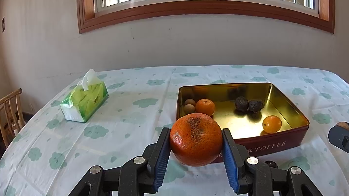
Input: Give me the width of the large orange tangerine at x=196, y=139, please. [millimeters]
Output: 39 mm
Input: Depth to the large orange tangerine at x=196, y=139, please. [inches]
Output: 3.9 in
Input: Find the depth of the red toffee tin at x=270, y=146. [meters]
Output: 0.215 m
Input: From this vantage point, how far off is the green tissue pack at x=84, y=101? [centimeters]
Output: 30.7 cm
